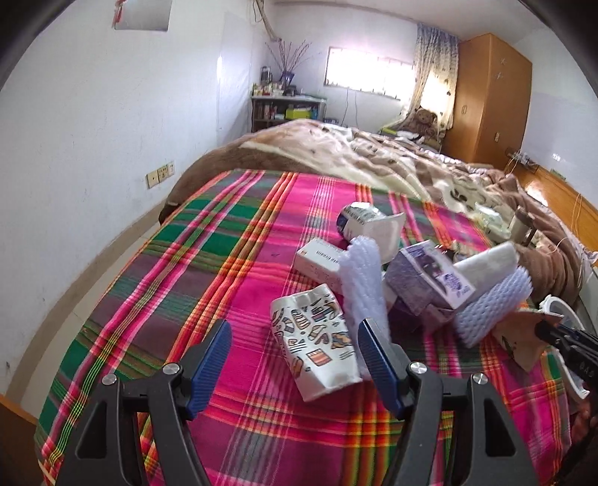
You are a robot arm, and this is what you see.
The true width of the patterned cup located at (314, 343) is 4.6 centimeters.
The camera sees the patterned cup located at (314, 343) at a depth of 14.6 centimeters.
